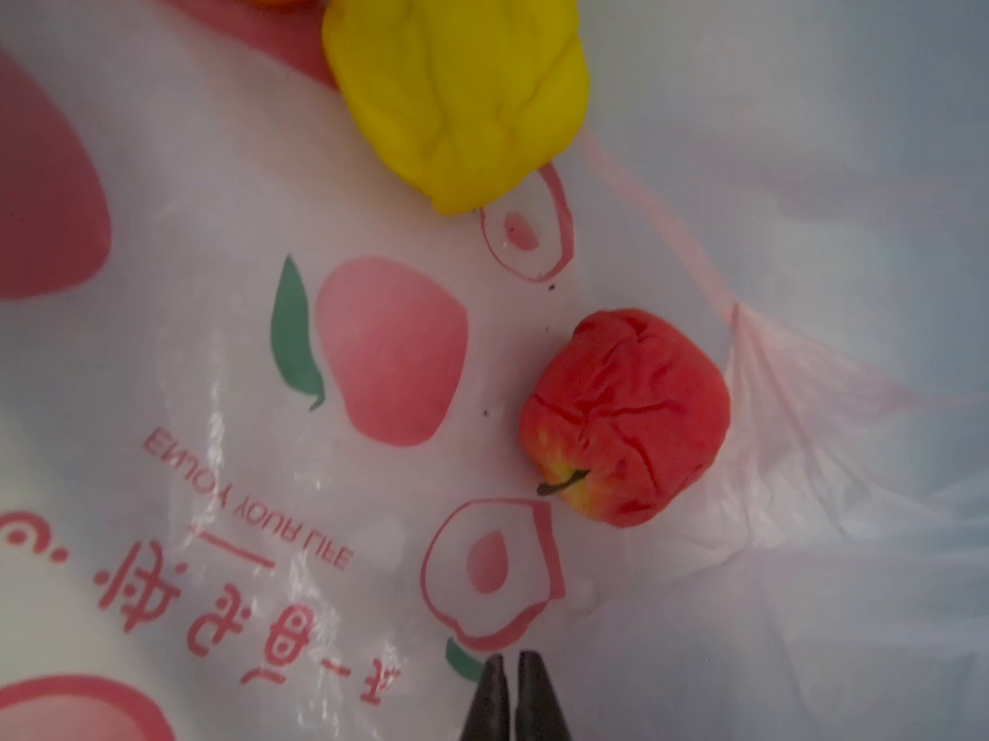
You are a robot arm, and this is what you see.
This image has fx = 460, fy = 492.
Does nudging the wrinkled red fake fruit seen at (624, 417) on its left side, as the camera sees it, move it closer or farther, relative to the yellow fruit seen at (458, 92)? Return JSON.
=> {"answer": "farther"}
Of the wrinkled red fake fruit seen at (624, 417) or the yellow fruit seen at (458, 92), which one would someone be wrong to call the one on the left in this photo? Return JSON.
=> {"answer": "the wrinkled red fake fruit"}
